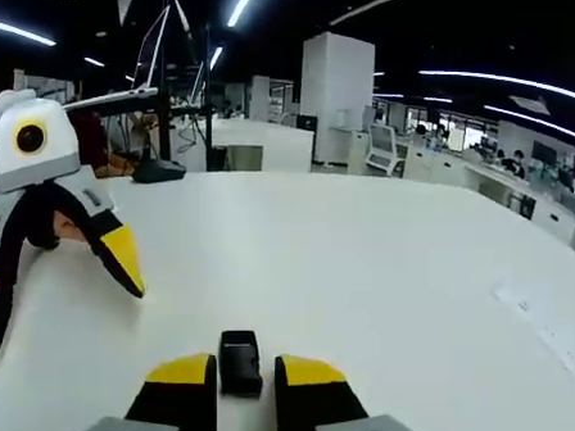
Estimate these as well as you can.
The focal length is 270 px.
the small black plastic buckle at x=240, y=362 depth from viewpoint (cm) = 10.9
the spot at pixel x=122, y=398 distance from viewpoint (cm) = 9.0
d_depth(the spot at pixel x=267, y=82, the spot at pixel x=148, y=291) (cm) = 510.8
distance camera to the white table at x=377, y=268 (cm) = 24.0
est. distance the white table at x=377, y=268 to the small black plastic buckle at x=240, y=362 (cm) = 16.9
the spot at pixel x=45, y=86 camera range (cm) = 304.8
